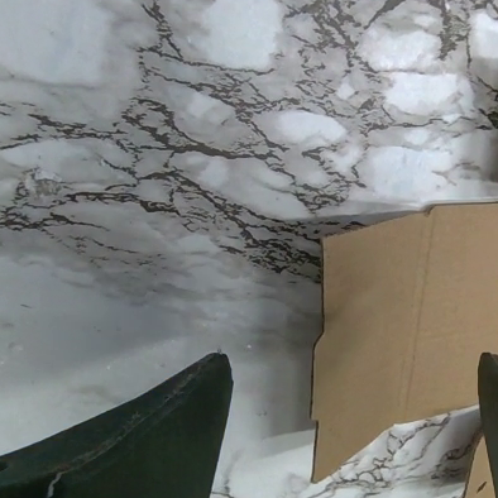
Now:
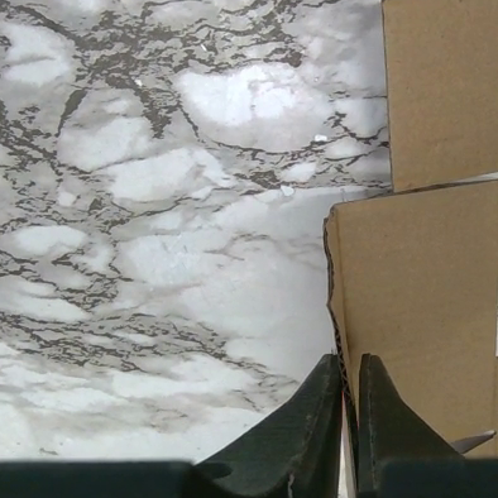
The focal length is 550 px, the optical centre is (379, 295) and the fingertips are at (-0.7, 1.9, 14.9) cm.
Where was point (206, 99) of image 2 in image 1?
[486, 38]
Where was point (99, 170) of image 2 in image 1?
[384, 72]
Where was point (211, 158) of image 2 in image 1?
[470, 90]
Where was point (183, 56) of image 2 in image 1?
out of view
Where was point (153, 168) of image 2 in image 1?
[426, 85]
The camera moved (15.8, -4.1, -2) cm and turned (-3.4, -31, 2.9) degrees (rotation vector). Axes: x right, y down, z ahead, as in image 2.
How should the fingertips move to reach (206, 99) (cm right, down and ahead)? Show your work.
Same point in image 1: (486, 38)
Lens distortion: small
With the camera's turn undone = (486, 38) rotated by (3.4, 31, -2.9) degrees = (865, -111)
Parallax in x = 865 − 206 = 659 px
Pixels from centre = 865 − 379 = 486 px
Depth = (focal length × move right − pixels from centre × move ahead) ÷ parallax = (550 × 15.8 − 486 × (-2)) ÷ 659 = (8690 − (-972)) ÷ 659 = 9662 ÷ 659 = 14.7 cm
Right of the camera = (x − centre x) × depth ÷ focal length = (206 − 379) × 14.7 ÷ 550 = -4.6 cm
Down from the camera = (y − centre y) × depth ÷ focal length = (99 − 295) × 14.7 ÷ 550 = -5.2 cm
Offset = (right, down, depth) − fingertips = (-4.6, -5.2, 14.7) − (-0.7, 1.9, 14.9) = (-3.9, -7.1, -0.2) cm
Between the fingers? no
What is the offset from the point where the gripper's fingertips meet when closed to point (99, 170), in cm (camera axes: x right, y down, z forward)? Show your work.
Same point in image 1: (384, 72)
Lens distortion: small
With the camera's turn undone = (384, 72) rotated by (3.4, 31, -2.9) degrees = (706, -18)
Parallax in x = 706 − 99 = 607 px
Pixels from centre = 706 − 379 = 327 px
Depth = (focal length × move right − pixels from centre × move ahead) ÷ parallax = (550 × 15.8 − 327 × (-2)) ÷ 607 = (8690 − (-654)) ÷ 607 = 9344 ÷ 607 = 15.4 cm
Right of the camera = (x − centre x) × depth ÷ focal length = (99 − 379) × 15.4 ÷ 550 = -7.8 cm
Down from the camera = (y − centre y) × depth ÷ focal length = (170 − 295) × 15.4 ÷ 550 = -3.5 cm
Offset = (right, down, depth) − fingertips = (-7.8, -3.5, 15.4) − (-0.7, 1.9, 14.9) = (-7.1, -5.4, 0.5) cm
Between the fingers? no
